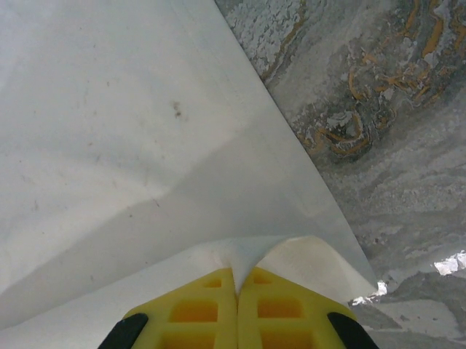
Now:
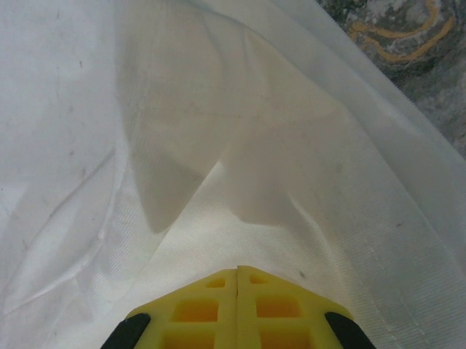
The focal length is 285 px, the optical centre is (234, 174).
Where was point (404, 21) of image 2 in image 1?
[345, 133]
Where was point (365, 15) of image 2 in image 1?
[325, 125]
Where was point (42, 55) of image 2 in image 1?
[95, 96]
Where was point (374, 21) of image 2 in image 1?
[330, 129]
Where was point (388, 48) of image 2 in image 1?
[336, 145]
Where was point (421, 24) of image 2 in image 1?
[353, 136]
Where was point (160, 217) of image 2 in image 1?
[181, 224]
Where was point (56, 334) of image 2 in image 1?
[73, 309]
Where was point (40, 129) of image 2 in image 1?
[83, 149]
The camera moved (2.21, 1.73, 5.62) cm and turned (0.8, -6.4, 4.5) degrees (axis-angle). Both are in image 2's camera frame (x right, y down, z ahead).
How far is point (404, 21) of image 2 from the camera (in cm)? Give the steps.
In image 1: (345, 133)
Lens distortion: small
With the camera's turn undone = (345, 133) rotated by (-0.8, 6.4, -4.5) degrees = (379, 125)
Parallax in y = 125 - 21 = 104 px
Pixels from centre = 125 - 174 = -49 px
Depth = (focal length × move down - pixels from centre × move ahead) / parallax = (285 × 1.73 - (-49) × 5.62) / 104 = (493.05 - (-275.38)) / 104 = 768.43 / 104 = 7.4 cm
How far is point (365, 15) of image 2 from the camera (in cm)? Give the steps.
In image 1: (325, 125)
Lens distortion: small
With the camera's turn undone = (325, 125) rotated by (-0.8, 6.4, -4.5) degrees = (357, 119)
Parallax in y = 119 - 15 = 104 px
Pixels from centre = 119 - 174 = -55 px
Depth = (focal length × move down - pixels from centre × move ahead) / parallax = (285 × 1.73 - (-55) × 5.62) / 104 = (493.05 - (-309.1)) / 104 = 802.15 / 104 = 7.7 cm
